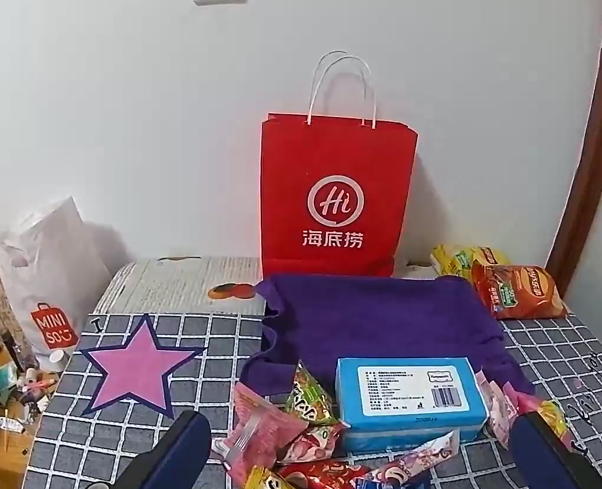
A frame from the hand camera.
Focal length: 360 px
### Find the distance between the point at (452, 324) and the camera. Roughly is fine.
0.52 metres.

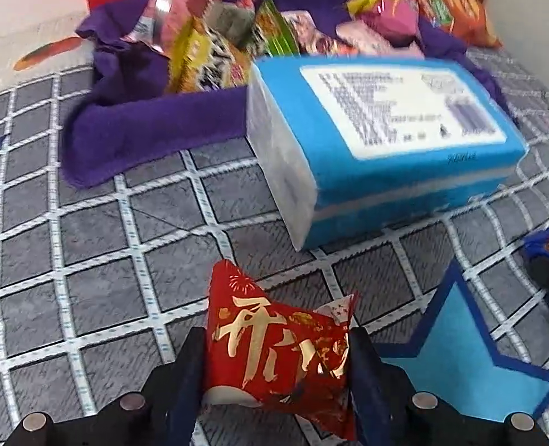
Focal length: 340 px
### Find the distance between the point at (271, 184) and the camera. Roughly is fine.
0.18 metres.

